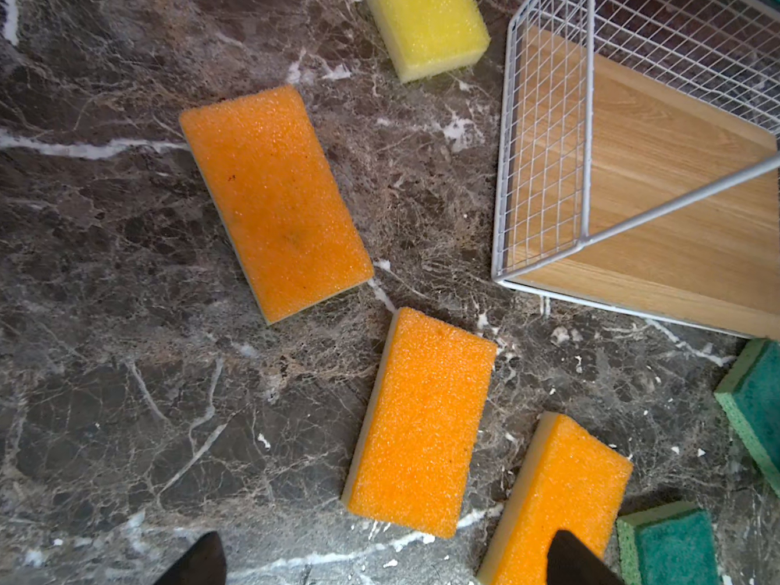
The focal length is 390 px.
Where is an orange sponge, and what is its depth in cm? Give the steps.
Position in the image: (252, 138)
Edges: (222, 220), (331, 173)
Size in the image = √((331 - 222)² + (220 - 173)²) = 119 px
True size ≈ 6.7 cm
Depth = focal length × true size / size in the image = 390 × 6.7 / 119 = 22.0 cm
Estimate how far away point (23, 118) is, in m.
0.206
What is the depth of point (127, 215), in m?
0.217
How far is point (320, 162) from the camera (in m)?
0.231
